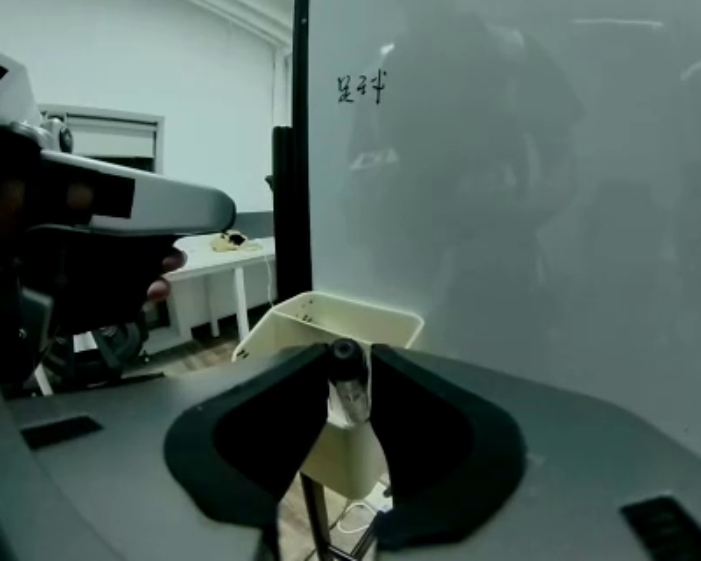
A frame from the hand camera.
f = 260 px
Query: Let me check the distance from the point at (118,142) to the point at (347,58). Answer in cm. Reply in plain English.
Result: Around 218.8 cm, point to point.
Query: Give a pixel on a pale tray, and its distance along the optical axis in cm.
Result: (312,314), 25.3 cm
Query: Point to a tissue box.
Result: I don't see a tissue box.
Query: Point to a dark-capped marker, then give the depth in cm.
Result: (342,356), 10.7 cm
